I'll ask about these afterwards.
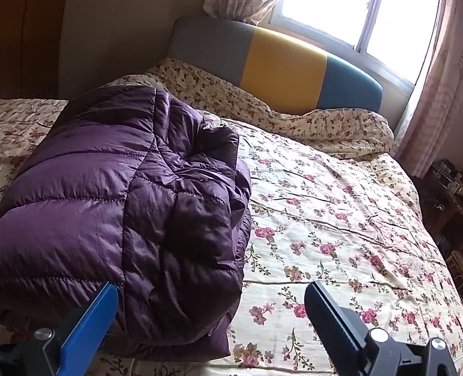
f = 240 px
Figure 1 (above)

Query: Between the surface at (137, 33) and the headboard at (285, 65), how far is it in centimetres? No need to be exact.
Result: 92
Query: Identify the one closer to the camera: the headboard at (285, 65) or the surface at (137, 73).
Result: headboard at (285, 65)
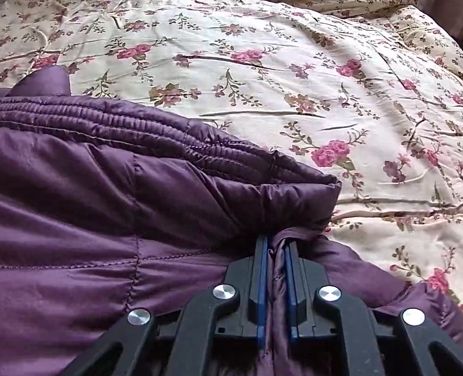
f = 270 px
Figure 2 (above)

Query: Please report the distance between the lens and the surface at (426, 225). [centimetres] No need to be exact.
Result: 14
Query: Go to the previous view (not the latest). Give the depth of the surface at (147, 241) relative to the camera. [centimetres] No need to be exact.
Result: 15
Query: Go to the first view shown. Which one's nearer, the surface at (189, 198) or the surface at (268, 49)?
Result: surface at (189, 198)
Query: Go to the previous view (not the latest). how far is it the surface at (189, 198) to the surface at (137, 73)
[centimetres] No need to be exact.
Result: 151
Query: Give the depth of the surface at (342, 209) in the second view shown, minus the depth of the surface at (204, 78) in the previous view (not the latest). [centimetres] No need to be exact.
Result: -89
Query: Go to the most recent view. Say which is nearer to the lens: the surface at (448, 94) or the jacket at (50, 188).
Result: jacket at (50, 188)
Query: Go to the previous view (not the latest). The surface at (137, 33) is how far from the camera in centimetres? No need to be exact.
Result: 121
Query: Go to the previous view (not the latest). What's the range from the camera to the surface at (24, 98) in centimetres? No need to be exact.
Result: 108
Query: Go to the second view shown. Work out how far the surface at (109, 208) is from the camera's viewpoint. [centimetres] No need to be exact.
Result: 11
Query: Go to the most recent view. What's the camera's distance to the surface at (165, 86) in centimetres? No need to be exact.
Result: 19
